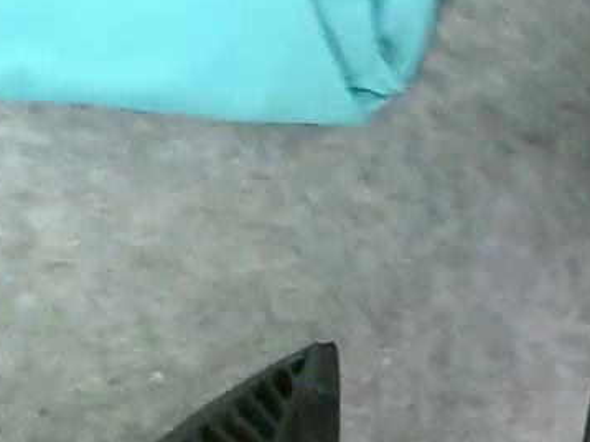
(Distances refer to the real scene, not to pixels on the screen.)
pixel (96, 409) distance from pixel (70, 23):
11.2cm
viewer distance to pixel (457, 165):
23.6cm
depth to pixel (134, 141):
22.8cm
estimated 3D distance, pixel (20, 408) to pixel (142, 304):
4.5cm
